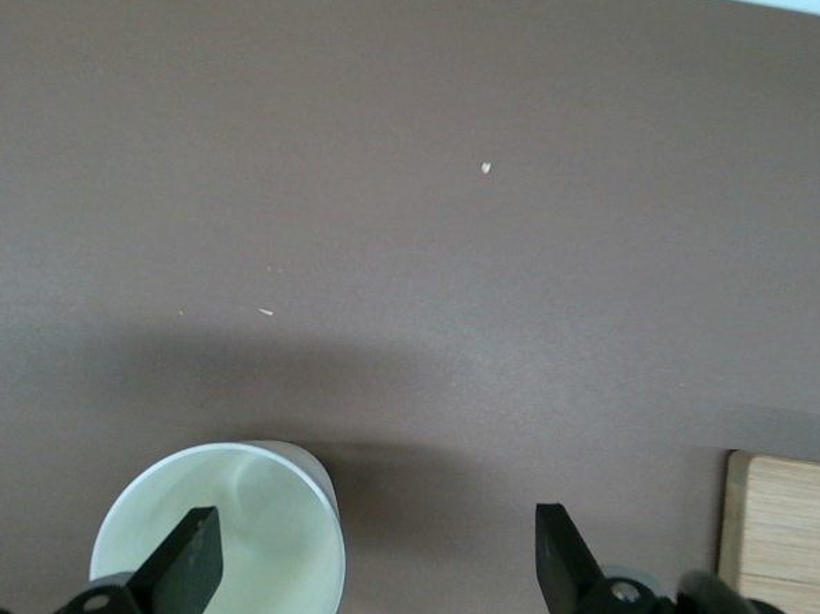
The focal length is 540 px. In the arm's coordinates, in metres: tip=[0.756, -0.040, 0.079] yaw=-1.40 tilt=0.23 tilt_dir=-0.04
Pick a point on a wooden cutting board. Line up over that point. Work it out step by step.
Wooden cutting board: at (786, 549)
Spot straight below the gripper: (379, 467)
Gap right in the image ≈ 0.181 m
Gap up in the image ≈ -0.039 m
Image right, in the arm's axes = (cos(yaw), sin(yaw)) = (cos(-1.40), sin(-1.40)) = (0.170, -0.985)
Image up, in the arm's axes = (-sin(yaw), cos(yaw)) = (0.985, 0.170)
Move = gap right * image right + gap up * image up = 0.181 * (0.170, -0.985) + (-0.039) * (0.985, 0.170) = (-0.008, -0.185) m
Goal = tip + move = (0.756, -0.040) + (-0.008, -0.185) = (0.748, -0.225) m
Length of the move = sqrt((-0.008)^2 + (-0.185)^2) = 0.185 m
Lined up to begin with (within 0.02 m)? 0.185 >= 0.02, so no
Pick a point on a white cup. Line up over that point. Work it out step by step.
White cup: at (278, 595)
Spot straight below the gripper: (379, 467)
Gap right in the image ≈ -0.039 m
Gap up in the image ≈ -0.043 m
Image right, in the arm's axes = (cos(yaw), sin(yaw)) = (cos(-1.40), sin(-1.40)) = (0.170, -0.985)
Image up, in the arm's axes = (-sin(yaw), cos(yaw)) = (0.985, 0.170)
Move = gap right * image right + gap up * image up = -0.039 * (0.170, -0.985) + (-0.043) * (0.985, 0.170) = (-0.049, 0.031) m
Goal = tip + move = (0.756, -0.040) + (-0.049, 0.031) = (0.707, -0.009) m
Length of the move = sqrt((-0.049)^2 + 0.031^2) = 0.058 m
Lined up to begin with (within 0.02 m)? 0.058 >= 0.02, so no
